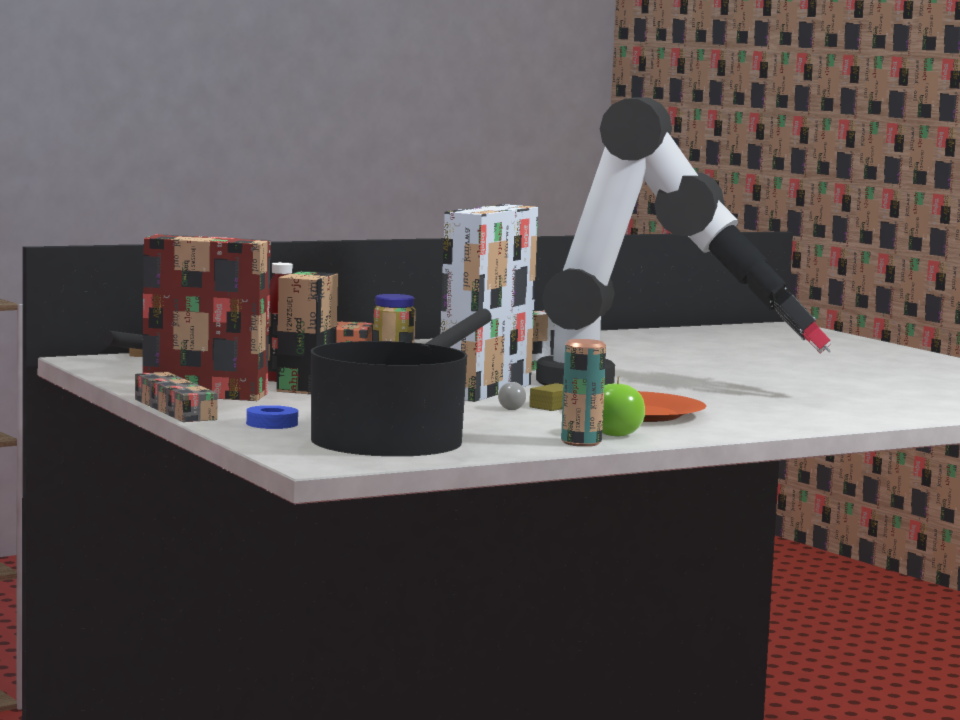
How far is the box seen at [176, 397] from me, looking through this camera? Answer: about 273 cm
At what distance from the camera does the pot seen at [391, 394] appear? Answer: about 253 cm
Pixel [526, 329] and the can seen at [583, 392]: which one is nearer to the camera? Answer: the can seen at [583, 392]
Estimate the distance from the camera to pixel [645, 370]. Answer: about 329 cm
From the camera, how far is pixel [161, 316]? Answer: about 289 cm
Which lies at a shorter distance from the camera: pixel [541, 329] or pixel [188, 426]? Answer: pixel [188, 426]
How far does the pot seen at [391, 394] sit from the box seen at [176, 397]? Answer: about 35 cm
Measure how far pixel [188, 426] and pixel [645, 370] are from each other. Answer: about 88 cm
